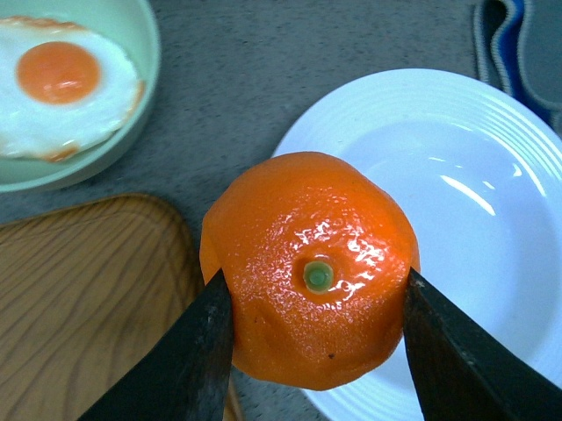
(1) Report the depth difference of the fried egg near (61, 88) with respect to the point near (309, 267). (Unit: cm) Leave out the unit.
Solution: 9.5
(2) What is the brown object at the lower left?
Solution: a wooden board
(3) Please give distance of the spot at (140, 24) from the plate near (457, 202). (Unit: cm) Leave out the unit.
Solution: 21.2
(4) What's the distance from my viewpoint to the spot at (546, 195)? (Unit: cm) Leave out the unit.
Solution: 21.9
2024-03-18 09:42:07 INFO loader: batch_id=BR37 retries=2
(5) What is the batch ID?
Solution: BR37
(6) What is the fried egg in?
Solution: The fried egg is in a pale green bowl.
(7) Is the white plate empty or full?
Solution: Empty
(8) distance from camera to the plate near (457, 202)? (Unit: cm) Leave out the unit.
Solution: 22.9
